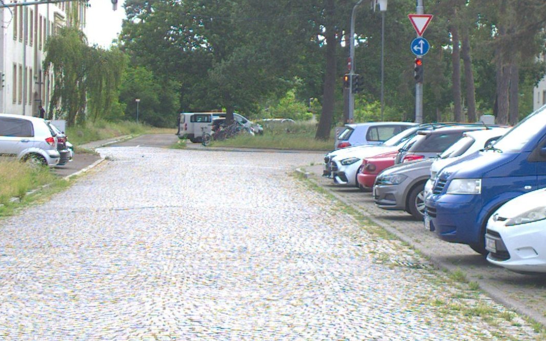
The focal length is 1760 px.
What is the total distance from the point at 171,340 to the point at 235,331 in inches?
25.1

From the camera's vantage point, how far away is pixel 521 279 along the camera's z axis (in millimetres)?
18438

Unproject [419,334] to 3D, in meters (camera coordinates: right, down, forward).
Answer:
(1.07, 1.20, 12.97)

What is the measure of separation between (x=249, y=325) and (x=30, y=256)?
22.3 ft

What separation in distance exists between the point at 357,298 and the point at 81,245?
596 centimetres

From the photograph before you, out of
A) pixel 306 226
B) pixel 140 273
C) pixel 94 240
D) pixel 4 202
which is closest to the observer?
pixel 140 273

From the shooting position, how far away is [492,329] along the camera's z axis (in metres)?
14.0

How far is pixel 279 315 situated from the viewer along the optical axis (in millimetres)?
13893

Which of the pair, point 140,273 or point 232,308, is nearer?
point 232,308

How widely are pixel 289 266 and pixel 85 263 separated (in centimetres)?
215

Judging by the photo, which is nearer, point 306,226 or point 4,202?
point 306,226

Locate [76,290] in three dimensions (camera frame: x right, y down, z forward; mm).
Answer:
(-1747, 1064, 15689)

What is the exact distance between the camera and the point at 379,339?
12428 millimetres

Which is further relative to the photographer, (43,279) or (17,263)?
(17,263)

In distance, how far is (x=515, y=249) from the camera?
17.6m

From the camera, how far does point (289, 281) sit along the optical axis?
55.8ft

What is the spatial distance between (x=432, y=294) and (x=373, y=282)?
0.82m

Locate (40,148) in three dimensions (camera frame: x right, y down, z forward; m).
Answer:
(-5.59, -0.52, 42.29)

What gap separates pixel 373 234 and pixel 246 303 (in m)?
9.91

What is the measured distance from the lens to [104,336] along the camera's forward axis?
39.9 ft

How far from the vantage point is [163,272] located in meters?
17.2

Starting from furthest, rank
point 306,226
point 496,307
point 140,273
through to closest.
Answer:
point 306,226 > point 140,273 > point 496,307

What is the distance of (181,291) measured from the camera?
15645 millimetres
